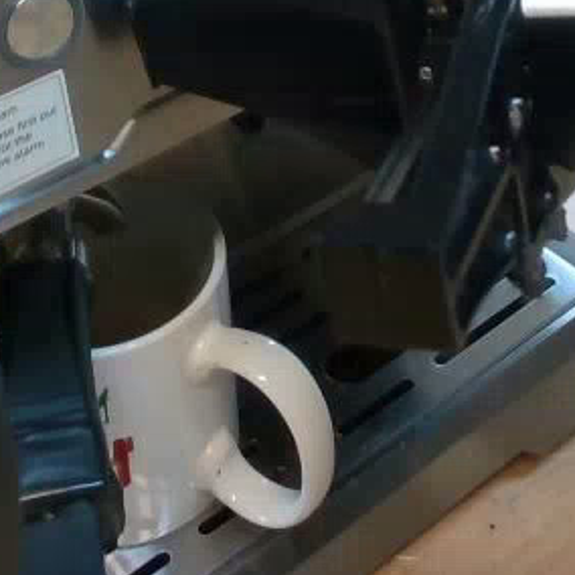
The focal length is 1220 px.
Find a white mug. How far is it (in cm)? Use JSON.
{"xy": [169, 349], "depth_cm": 35.4}
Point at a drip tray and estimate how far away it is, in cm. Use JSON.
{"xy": [428, 422], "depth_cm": 44.3}
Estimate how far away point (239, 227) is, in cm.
49.7
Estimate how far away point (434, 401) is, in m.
0.448
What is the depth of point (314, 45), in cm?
22.8
